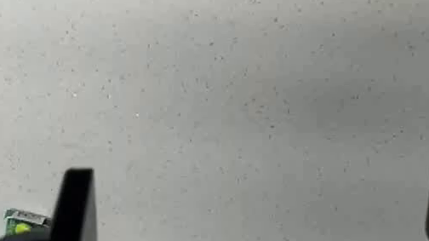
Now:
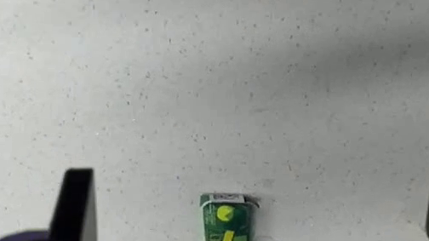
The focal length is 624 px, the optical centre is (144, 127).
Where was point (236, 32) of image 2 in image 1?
[49, 65]
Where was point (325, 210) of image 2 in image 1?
[111, 240]
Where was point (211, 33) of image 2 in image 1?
[28, 61]
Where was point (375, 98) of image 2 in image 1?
[164, 150]
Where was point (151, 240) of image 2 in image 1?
out of view
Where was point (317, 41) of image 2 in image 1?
[118, 89]
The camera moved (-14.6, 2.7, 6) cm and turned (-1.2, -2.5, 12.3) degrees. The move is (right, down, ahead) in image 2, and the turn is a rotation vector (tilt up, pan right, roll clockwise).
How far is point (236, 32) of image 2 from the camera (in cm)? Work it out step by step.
Same point in image 1: (49, 65)
Lens distortion: small
With the camera's turn undone = (49, 65) rotated by (1.2, 2.5, -12.3) degrees = (64, 71)
Shift in x = 64 - 236 = -172 px
Pixels from centre = 64 - 144 = -80 px
Depth = (focal length · move right - pixels from centre · move ahead) / shift = (624 · (-14.6) - (-80) · 6) / (-172) = (-9110.4 - (-480)) / (-172) = -8630.4 / (-172) = 50.2 cm
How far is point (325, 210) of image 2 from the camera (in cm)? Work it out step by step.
Same point in image 1: (111, 240)
Lens distortion: small
With the camera's turn undone = (111, 240) rotated by (1.2, 2.5, -12.3) degrees = (161, 228)
Shift in x = 161 - 325 = -164 px
Pixels from centre = 161 - 144 = 17 px
Depth = (focal length · move right - pixels from centre · move ahead) / shift = (624 · (-14.6) - 17 · 6) / (-164) = (-9110.4 - 102) / (-164) = -9212.4 / (-164) = 56.2 cm
